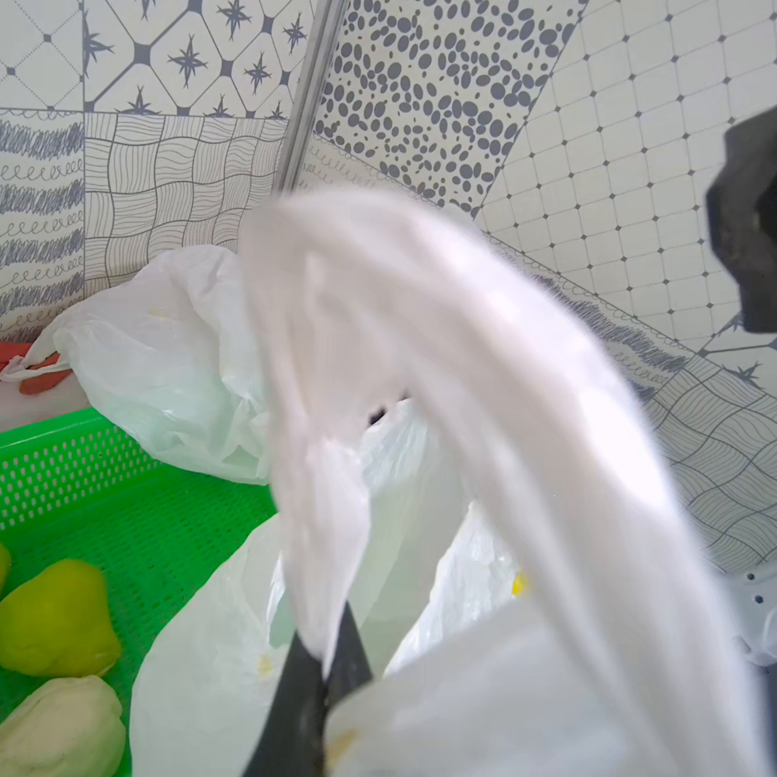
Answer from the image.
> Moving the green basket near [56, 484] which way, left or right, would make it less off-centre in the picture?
Right.
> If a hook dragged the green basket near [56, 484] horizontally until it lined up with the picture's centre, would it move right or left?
Right.
